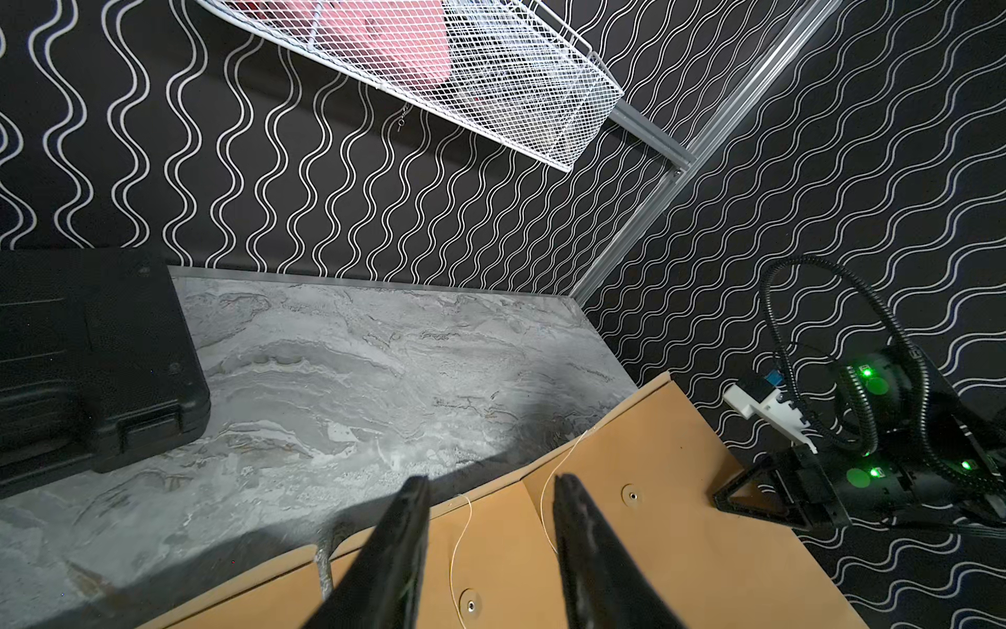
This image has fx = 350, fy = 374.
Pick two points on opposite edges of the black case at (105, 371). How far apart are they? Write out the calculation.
Physical size ≈ 18.3 cm
Edge pixels: (105, 249), (105, 471)
Size in the image = 471 - 249 = 222 px
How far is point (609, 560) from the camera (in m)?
0.065
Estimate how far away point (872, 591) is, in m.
0.552
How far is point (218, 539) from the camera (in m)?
0.283
